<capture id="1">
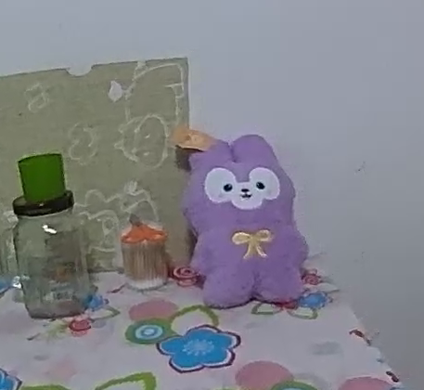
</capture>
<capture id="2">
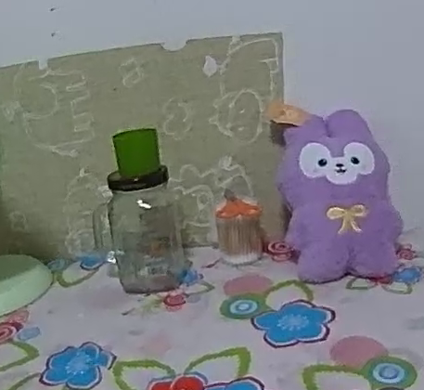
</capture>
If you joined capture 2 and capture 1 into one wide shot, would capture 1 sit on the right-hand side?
yes
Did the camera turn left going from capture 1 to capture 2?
yes
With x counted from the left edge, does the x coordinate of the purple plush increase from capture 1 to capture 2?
yes
